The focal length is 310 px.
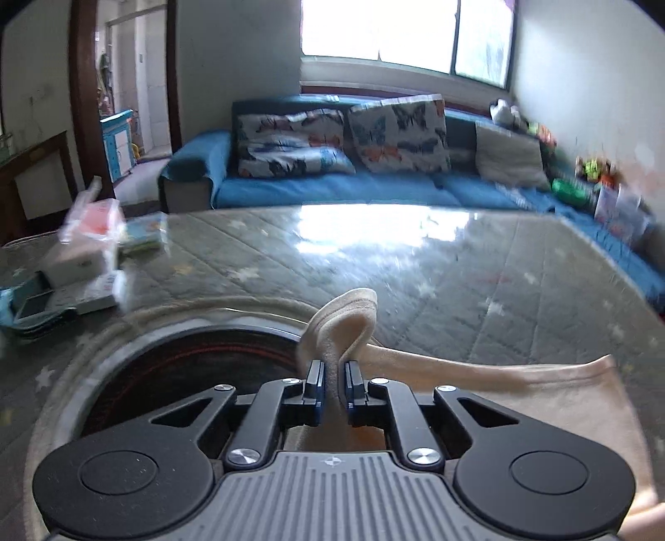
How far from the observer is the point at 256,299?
10.99 inches

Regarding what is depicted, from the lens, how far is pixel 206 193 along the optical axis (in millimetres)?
1086

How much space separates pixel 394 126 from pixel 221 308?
172.1cm

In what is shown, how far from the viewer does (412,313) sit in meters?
0.277

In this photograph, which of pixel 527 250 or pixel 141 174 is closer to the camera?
pixel 527 250

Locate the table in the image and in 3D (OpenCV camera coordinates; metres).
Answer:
(416, 266), at (0.088, -0.030, 0.334)

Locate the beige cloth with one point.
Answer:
(341, 329)

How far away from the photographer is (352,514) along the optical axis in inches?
1.82

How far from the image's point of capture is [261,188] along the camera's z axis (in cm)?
125.9

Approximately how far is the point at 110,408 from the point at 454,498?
9.39 inches

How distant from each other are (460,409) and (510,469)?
0.030m

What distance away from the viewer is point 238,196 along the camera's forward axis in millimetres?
1206

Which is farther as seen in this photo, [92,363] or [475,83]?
[475,83]

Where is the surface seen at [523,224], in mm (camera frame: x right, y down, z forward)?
(326, -120, 459)

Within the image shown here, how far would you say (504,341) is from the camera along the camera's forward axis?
0.254 m

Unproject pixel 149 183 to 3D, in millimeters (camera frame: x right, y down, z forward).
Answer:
(-1711, -1013, 2343)

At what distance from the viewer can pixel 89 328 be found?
0.754ft

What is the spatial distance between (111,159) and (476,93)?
3455 mm
